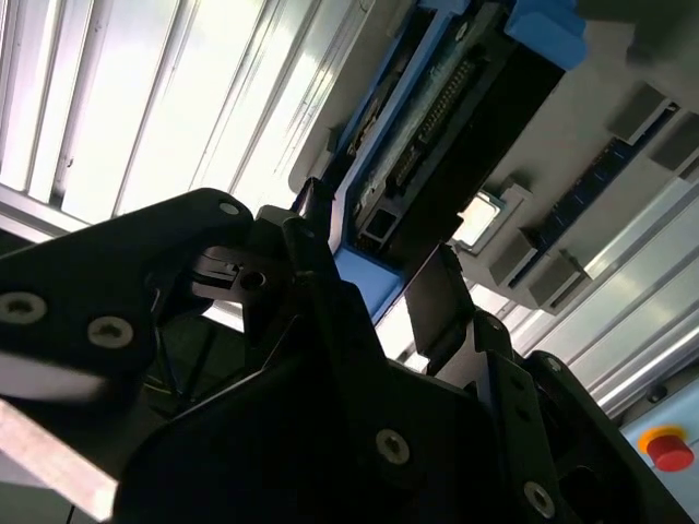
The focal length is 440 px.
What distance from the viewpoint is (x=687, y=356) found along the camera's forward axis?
348mm

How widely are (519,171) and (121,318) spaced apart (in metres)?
0.249

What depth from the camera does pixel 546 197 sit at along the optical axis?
10.70 inches

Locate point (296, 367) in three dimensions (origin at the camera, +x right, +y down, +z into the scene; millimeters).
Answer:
(-9, 20, 80)

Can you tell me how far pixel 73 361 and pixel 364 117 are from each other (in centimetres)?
16.0

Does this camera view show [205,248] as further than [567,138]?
No

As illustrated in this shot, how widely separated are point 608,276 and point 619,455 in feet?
0.859

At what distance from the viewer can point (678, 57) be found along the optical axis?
104 millimetres

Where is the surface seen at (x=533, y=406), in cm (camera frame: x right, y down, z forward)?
(3.8, 3.0, 8.7)

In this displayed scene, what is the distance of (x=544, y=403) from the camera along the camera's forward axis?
10.6 cm

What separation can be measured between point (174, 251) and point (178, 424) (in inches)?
1.41

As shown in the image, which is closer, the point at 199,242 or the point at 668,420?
the point at 199,242

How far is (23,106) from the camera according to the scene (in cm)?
26.0

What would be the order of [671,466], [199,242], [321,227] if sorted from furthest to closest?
1. [671,466]
2. [321,227]
3. [199,242]

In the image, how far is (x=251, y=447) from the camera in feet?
0.209

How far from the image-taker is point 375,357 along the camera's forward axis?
7.8 centimetres

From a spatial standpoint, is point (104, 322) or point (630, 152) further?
point (630, 152)

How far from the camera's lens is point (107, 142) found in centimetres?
27.0

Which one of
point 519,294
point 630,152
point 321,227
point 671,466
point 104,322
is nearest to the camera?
point 104,322

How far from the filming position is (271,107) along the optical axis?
10.12 inches

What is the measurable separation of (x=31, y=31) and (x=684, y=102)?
305 mm

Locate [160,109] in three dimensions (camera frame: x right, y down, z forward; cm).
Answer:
(-11.3, -9.1, 25.9)

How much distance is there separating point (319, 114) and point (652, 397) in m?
0.348
